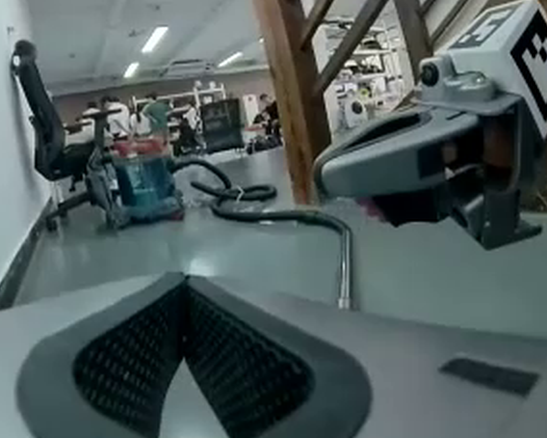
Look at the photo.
For pixel (253, 247) and pixel (295, 263), whose distance to the camera is larger? Answer: Pixel (253, 247).
Estimate the distance from the camera to pixel (214, 249). Answer: Around 1.064 meters.
Could you estimate how far pixel (33, 236) is from the camera? Answer: Around 1.153 meters.
Is the gap between the camera and pixel (363, 191) smaller than 0.1 meters? (Y/N) Answer: N.
need distance pixel (214, 249) to pixel (295, 263) Answer: Around 0.316 meters.
From this vantage point, how far off is pixel (62, 163)? Answer: Around 1.304 meters.
Estimate the distance from the camera to pixel (12, 6). Answer: Around 1.158 meters.
